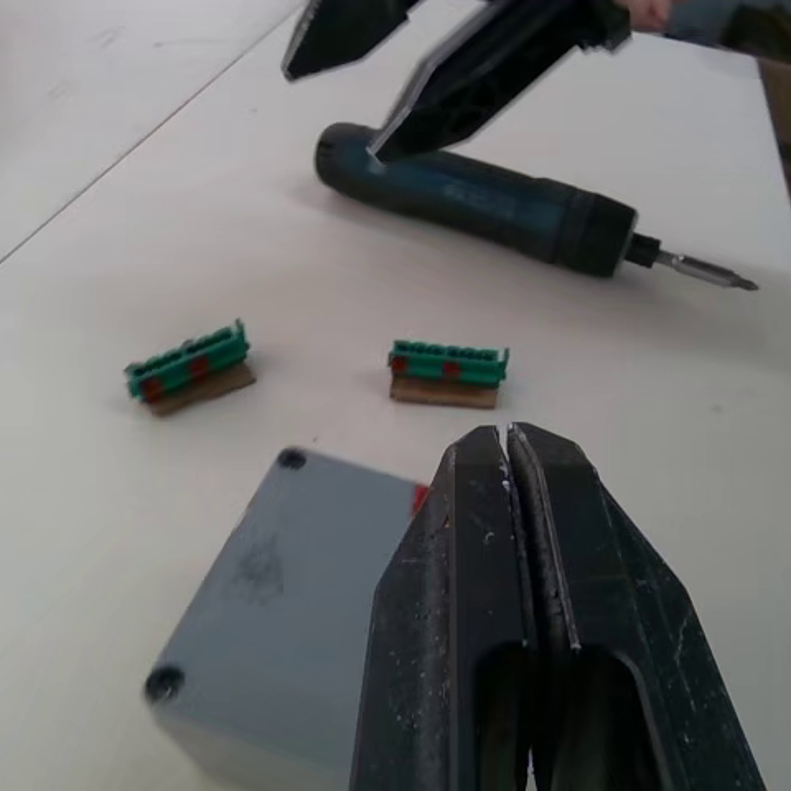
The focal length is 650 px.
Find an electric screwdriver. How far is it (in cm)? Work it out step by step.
Pixel: (557, 223)
Endpoints: (317, 151), (752, 282)
Size in pixels = sqrt((752 - 317)^2 + (282 - 151)^2) = 454 px
Actual size ≈ 23.5 cm
Depth = focal length * actual size / size in pixels = 650 * 23.5 / 454 = 33.6 cm
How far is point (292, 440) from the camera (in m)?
0.247
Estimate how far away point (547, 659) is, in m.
0.060
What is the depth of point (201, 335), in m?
0.276
